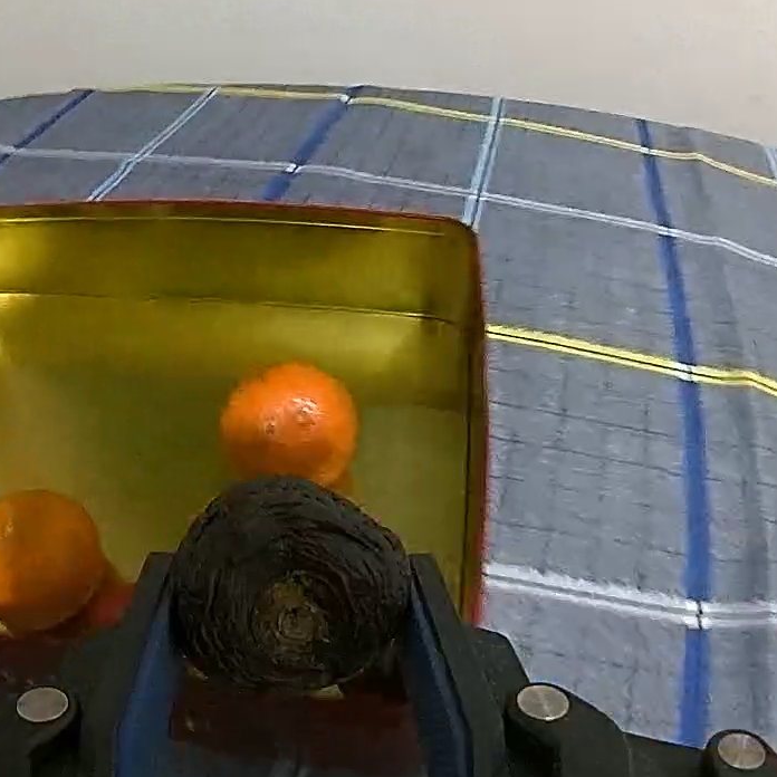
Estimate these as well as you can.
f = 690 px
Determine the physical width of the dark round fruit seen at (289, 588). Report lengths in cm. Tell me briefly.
Probably around 3.7 centimetres.
